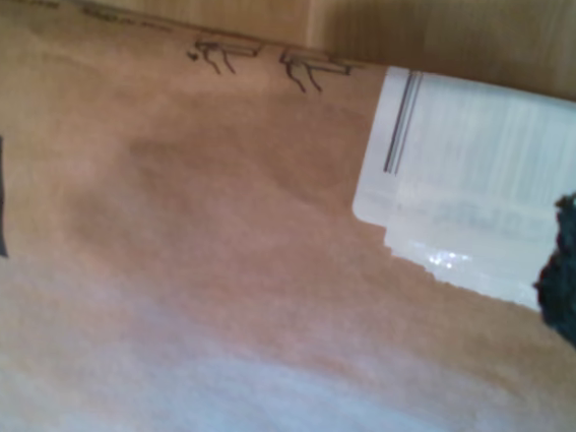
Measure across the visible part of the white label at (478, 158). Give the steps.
Actual size: about 4.6 cm
Edge pixels: (447, 281), (497, 86)
Size in pixels = sqrt((497 - 447)^2 + (281 - 86)^2) = 201 px
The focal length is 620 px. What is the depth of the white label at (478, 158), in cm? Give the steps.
Distance = focal length * actual size / size in pixels = 620 * 4.6 / 201 = 14.2 cm
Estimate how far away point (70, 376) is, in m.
0.202
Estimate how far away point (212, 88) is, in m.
0.151
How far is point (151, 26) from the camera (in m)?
0.163
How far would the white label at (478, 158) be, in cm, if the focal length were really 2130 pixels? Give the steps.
Distance = focal length * actual size / size in pixels = 2130 * 4.6 / 201 = 48.7 cm
